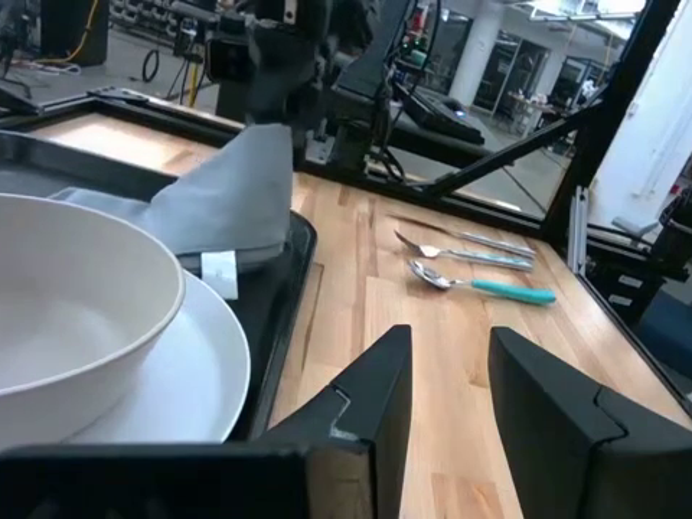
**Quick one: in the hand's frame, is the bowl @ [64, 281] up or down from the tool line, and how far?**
Move the gripper 2.1 in down.

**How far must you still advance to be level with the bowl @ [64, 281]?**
6.6 in forward.

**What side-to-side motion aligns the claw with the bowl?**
8.9 in to the left or so.

